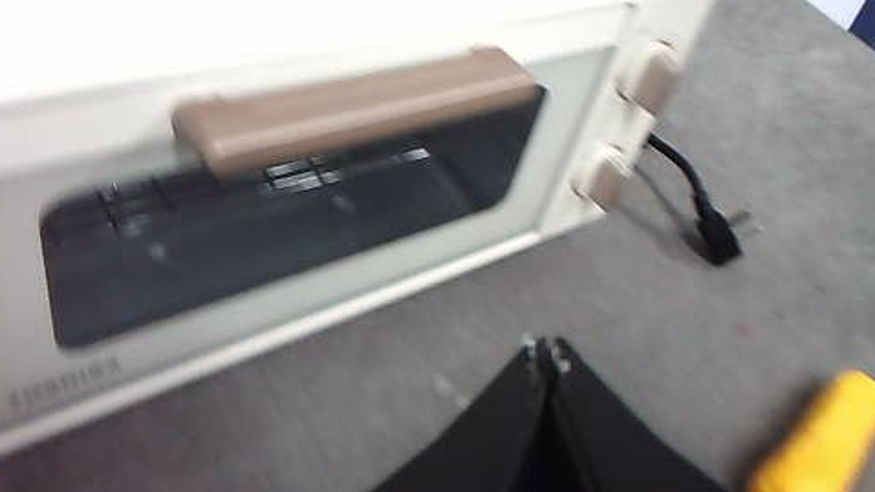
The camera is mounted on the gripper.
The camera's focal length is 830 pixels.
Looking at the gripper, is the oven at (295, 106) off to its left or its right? Left.
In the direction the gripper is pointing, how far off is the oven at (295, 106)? 17.8 centimetres.
